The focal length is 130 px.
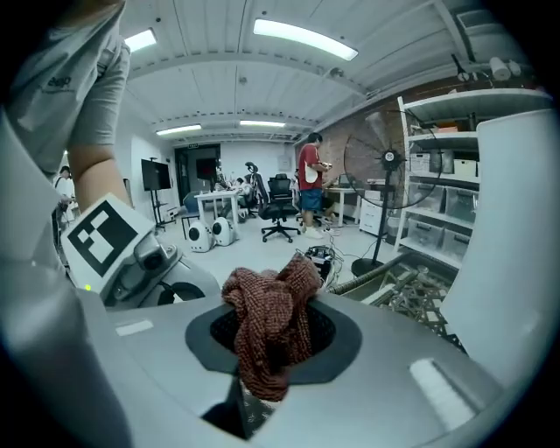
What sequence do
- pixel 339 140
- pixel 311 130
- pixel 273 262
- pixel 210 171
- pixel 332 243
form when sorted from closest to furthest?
pixel 273 262
pixel 332 243
pixel 339 140
pixel 311 130
pixel 210 171

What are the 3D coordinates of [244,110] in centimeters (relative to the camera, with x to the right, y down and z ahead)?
(-88.6, -288.4, 279.2)

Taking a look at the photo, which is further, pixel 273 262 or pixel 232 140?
pixel 232 140

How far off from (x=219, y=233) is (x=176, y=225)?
6.943 feet

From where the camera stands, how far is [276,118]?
322.2 centimetres

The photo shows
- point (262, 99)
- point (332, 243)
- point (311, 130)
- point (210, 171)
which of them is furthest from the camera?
point (210, 171)

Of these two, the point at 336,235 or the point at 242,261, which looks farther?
the point at 336,235

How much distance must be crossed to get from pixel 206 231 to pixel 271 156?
14.400ft

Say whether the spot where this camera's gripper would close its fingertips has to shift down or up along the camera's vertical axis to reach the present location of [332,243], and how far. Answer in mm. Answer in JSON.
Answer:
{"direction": "down", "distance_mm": 280}

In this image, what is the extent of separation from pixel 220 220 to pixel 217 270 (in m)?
0.78

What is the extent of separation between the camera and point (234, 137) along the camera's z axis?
13.634 feet

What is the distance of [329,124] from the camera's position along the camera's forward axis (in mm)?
2985

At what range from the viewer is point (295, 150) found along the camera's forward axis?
5.07m

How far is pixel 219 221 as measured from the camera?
71.44 inches

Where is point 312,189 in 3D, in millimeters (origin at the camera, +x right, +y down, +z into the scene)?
(524, -483, 1949)

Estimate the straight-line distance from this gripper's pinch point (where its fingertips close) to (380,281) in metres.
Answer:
0.25

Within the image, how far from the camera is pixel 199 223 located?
1.65 meters

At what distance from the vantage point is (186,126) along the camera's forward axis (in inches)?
95.20

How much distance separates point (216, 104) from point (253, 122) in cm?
101.6

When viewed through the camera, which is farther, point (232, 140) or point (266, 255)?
point (232, 140)

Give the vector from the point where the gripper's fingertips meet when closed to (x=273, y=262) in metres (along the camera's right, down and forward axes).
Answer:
(-0.051, 0.417, 1.360)

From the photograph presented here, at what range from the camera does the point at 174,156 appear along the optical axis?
4.05 meters

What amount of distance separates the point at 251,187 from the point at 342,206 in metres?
2.18

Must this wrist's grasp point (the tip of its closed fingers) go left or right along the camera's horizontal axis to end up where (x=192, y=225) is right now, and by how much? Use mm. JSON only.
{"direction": "left", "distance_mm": 1187}

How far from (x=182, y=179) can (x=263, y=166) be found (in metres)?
3.40

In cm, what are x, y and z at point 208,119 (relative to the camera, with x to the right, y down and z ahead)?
(-185.5, -270.3, 274.4)

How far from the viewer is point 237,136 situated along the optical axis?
4188 mm
